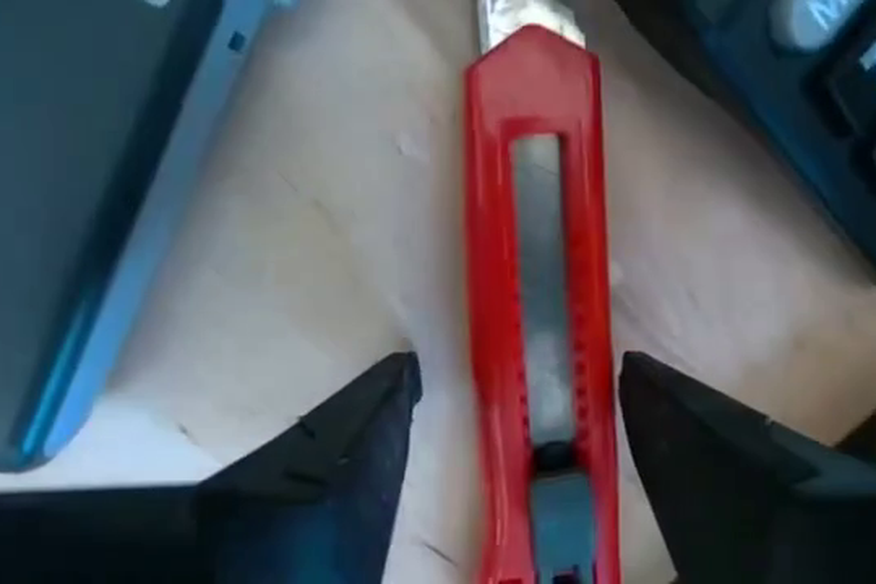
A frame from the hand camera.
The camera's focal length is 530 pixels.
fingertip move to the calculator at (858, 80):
0.053 metres to the right, 0.058 metres up and 0.002 metres back.
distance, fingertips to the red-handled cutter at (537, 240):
0.030 metres.
